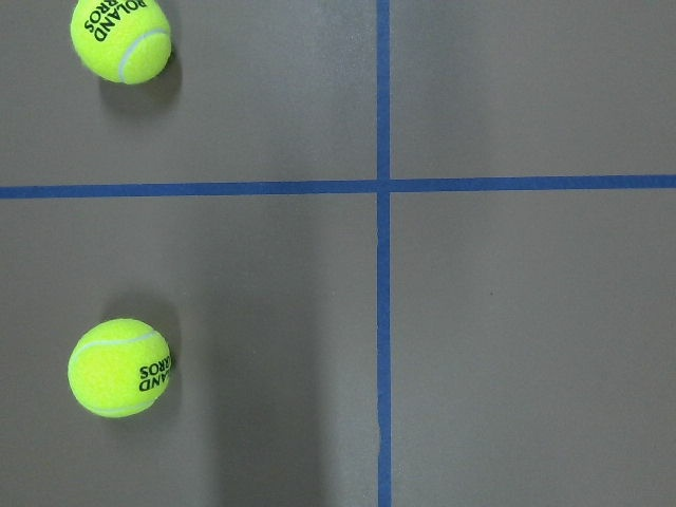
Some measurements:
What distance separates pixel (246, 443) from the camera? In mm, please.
380 mm from the camera.
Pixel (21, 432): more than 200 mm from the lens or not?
yes
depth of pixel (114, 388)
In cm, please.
Approximately 32.3 cm.
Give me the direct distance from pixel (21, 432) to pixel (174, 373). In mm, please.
It's about 136 mm.
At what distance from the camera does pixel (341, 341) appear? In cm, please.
Looks like 37.8 cm.
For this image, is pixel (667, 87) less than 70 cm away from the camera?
yes
